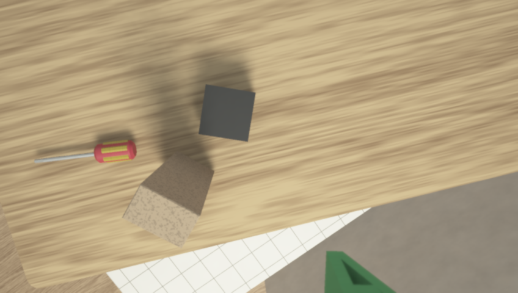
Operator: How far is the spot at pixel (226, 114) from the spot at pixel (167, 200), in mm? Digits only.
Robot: 137
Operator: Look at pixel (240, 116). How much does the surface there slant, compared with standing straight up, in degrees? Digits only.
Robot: 90
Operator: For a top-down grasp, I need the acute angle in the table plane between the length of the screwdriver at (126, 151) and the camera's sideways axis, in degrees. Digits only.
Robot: 7
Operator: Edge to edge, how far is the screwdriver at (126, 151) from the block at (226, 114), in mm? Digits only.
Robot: 78
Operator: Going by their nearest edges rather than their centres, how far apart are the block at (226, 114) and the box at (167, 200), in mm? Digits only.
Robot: 36
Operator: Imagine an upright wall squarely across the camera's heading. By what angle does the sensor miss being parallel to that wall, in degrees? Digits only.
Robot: 82
